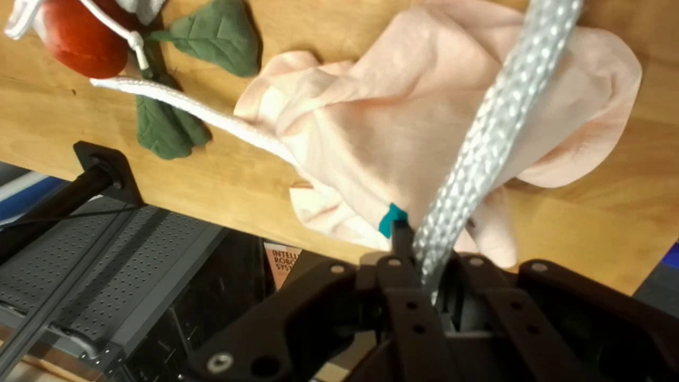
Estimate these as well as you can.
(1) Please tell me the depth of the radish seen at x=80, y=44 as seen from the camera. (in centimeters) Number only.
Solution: 29.2
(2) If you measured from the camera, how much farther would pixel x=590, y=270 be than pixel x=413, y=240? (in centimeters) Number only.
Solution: 19.9
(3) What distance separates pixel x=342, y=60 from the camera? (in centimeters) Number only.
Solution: 30.7
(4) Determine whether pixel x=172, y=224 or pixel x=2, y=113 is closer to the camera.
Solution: pixel x=2, y=113
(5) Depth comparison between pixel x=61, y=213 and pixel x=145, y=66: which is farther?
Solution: pixel x=61, y=213
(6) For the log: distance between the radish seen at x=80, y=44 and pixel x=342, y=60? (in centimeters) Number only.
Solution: 19.7
